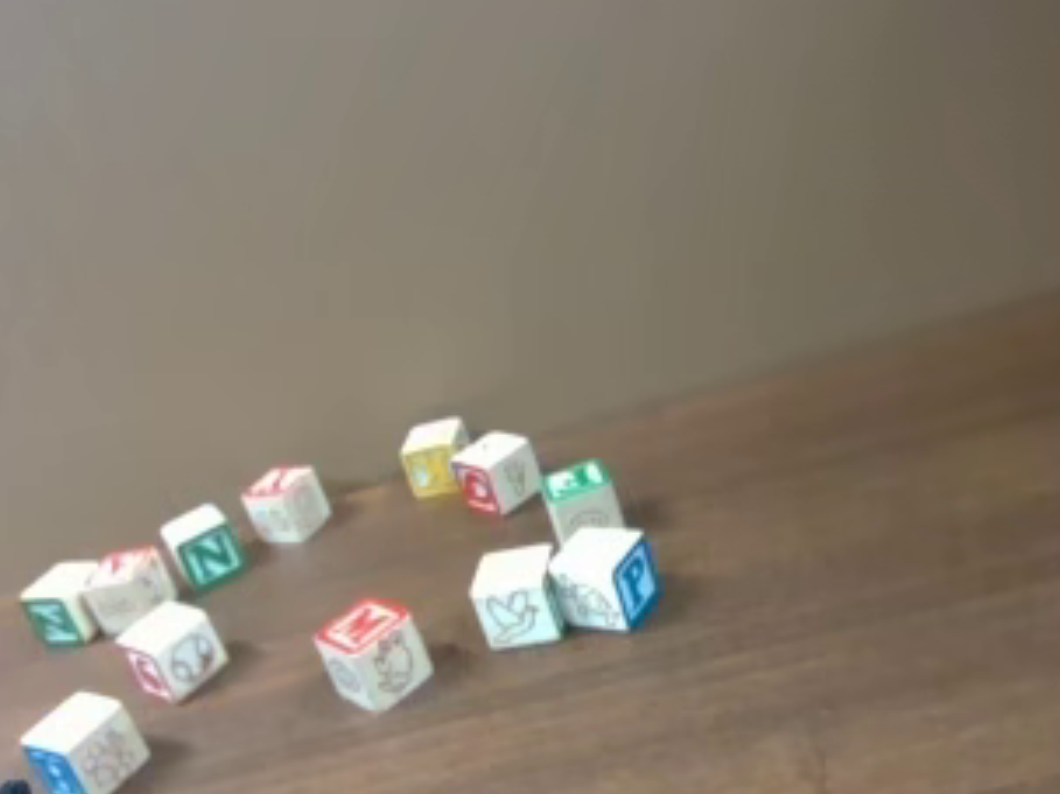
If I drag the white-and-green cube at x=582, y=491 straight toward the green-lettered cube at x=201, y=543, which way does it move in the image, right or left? left
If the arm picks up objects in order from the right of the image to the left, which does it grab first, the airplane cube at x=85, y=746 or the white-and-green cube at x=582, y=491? the white-and-green cube
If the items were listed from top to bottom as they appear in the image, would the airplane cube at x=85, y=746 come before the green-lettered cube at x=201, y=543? no
